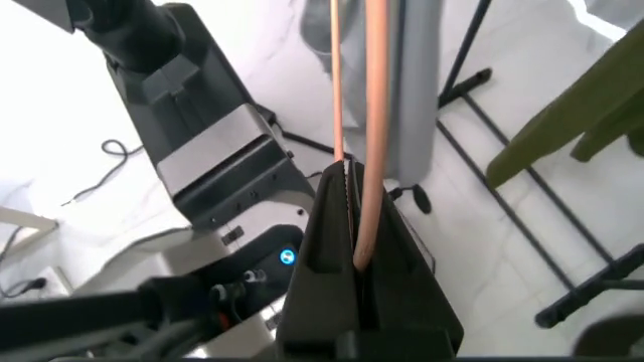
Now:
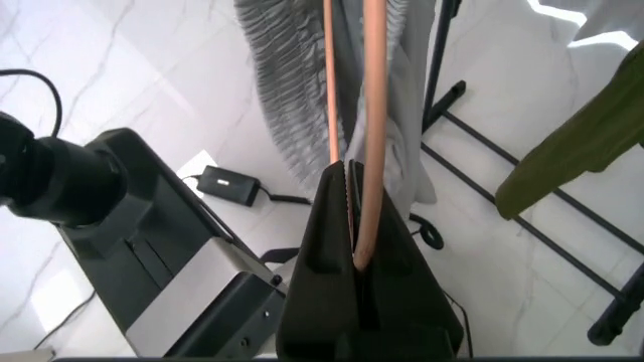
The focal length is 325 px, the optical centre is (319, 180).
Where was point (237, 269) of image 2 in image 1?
[261, 131]
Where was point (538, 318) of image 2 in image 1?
[497, 294]
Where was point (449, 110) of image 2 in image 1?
[469, 93]
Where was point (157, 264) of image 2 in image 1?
[194, 117]
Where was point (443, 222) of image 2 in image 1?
[435, 191]
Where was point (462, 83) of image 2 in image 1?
[488, 71]
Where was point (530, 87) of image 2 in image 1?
[551, 90]
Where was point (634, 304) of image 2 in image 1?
[584, 300]
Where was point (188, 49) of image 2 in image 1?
out of view
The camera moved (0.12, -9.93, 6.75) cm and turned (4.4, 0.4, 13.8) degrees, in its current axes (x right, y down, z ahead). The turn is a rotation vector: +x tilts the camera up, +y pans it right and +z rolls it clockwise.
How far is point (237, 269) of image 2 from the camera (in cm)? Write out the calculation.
In image 1: (261, 131)
Lens distortion: small
Without the rotation = (261, 131) rotated by (-4.4, -0.4, -13.8) degrees = (252, 171)
Parallax in y = 171 - 269 = -98 px
Pixels from centre = 171 - 180 = -9 px
Depth = (focal length * move down - pixels from centre * move ahead) / parallax = (325 * (-9.93) - (-9) * 6.75) / (-98) = (-3227.25 - (-60.75)) / (-98) = -3166.5 / (-98) = 32.3 cm
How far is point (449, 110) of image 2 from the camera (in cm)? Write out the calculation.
In image 1: (469, 93)
Lens distortion: small
Without the rotation = (469, 93) rotated by (-4.4, -0.4, -13.8) degrees = (442, 87)
Parallax in y = 87 - 110 = -23 px
Pixels from centre = 87 - 180 = -93 px
Depth = (focal length * move down - pixels from centre * move ahead) / parallax = (325 * (-9.93) - (-93) * 6.75) / (-23) = (-3227.25 - (-627.75)) / (-23) = -2599.5 / (-23) = 113.0 cm
